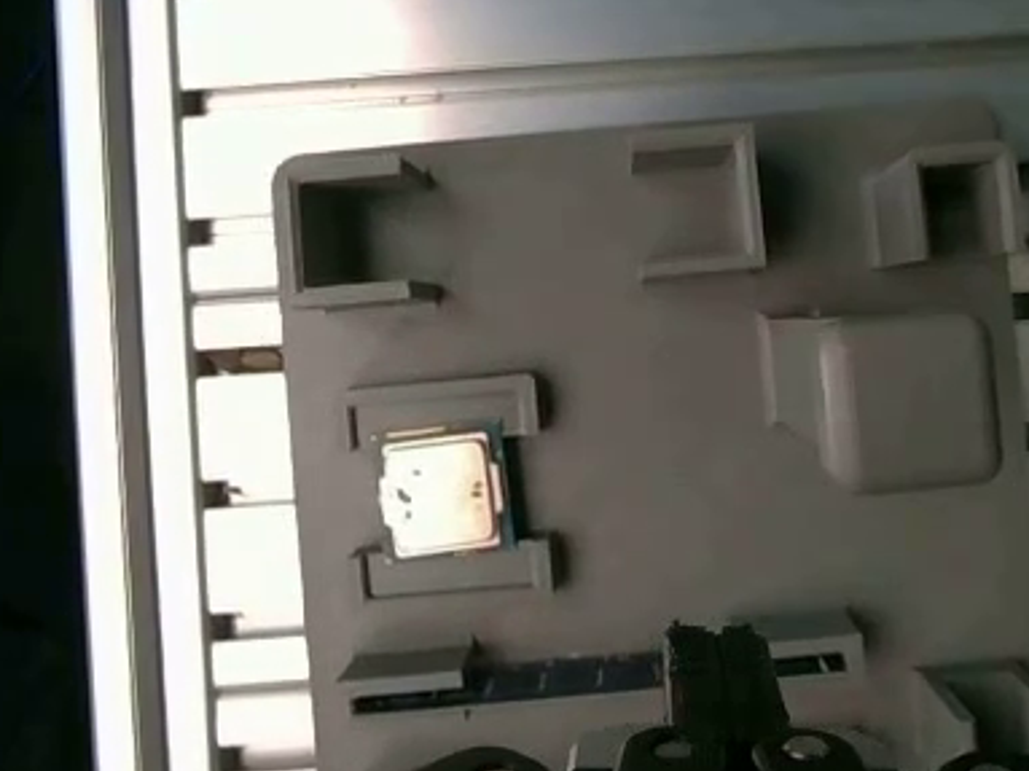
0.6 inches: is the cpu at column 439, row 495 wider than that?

yep

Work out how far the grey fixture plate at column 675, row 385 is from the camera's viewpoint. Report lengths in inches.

12.4 inches

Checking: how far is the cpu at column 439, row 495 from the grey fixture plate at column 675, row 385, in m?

0.075 metres

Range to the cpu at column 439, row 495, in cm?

30.0 centimetres

